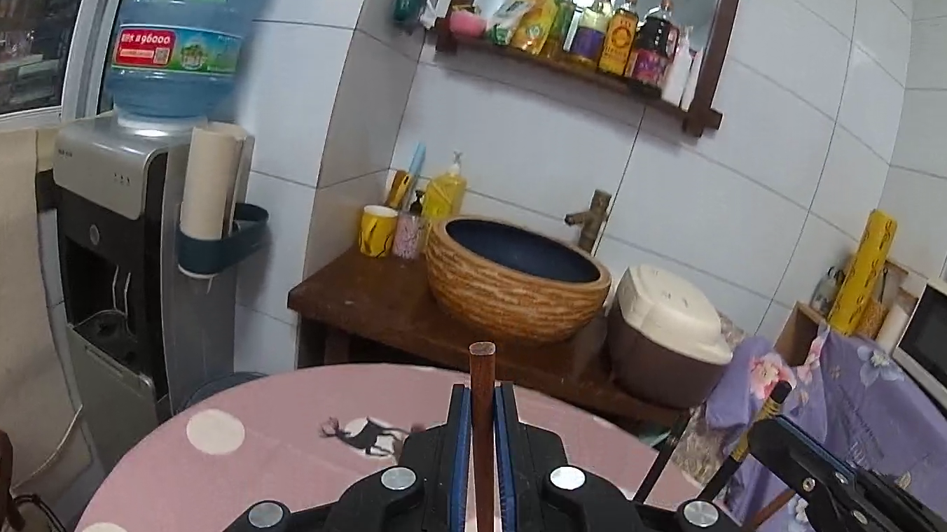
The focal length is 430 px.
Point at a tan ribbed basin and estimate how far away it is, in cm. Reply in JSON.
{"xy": [507, 279], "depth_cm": 71.3}
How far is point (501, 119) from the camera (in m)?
1.027
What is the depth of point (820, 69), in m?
0.834
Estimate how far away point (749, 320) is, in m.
1.130
